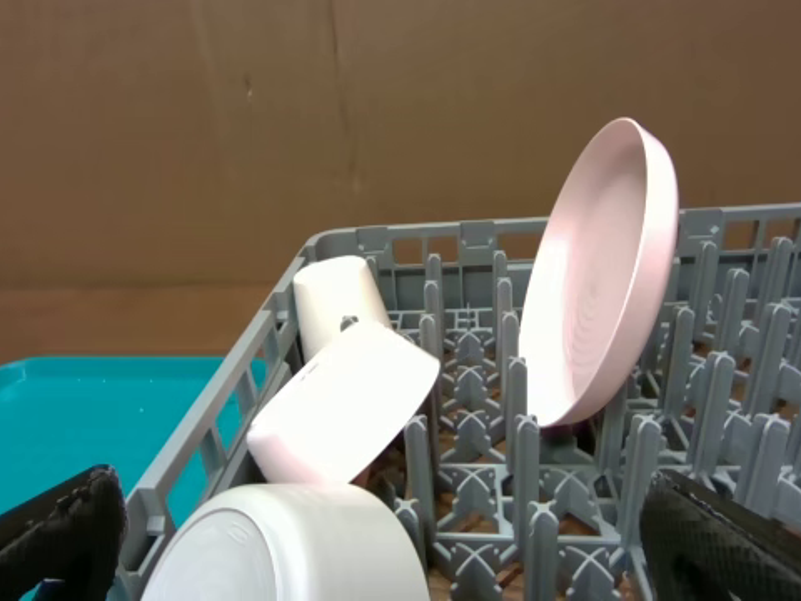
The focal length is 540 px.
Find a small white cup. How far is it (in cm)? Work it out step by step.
Pixel: (336, 289)
Edges: (298, 316), (376, 287)
Size in pixels = sqrt((376 - 298)**2 + (316 - 287)**2) = 83 px
Actual size ~ 6.0 cm
Depth = focal length * actual size / size in pixels = 540 * 6.0 / 83 = 39.0 cm
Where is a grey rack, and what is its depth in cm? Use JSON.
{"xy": [773, 384], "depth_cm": 33.5}
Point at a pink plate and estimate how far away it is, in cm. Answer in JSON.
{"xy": [606, 251], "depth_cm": 34.2}
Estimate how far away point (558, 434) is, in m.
0.323
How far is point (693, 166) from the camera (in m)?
0.532
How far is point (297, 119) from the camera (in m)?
0.579
